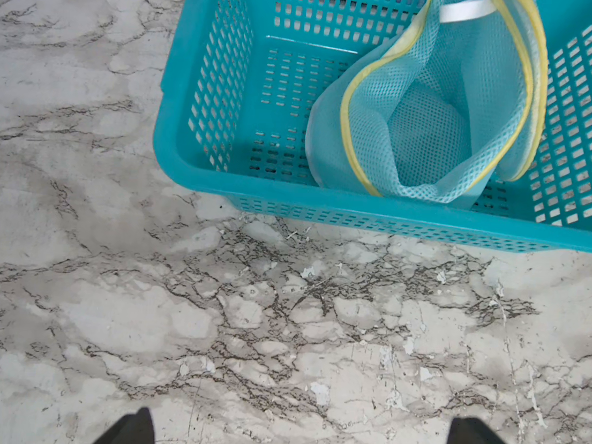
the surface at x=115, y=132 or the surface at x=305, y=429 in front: surface at x=305, y=429
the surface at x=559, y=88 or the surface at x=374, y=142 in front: surface at x=374, y=142
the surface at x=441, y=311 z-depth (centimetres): 30.7
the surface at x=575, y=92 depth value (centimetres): 32.2
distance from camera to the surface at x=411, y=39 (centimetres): 33.7
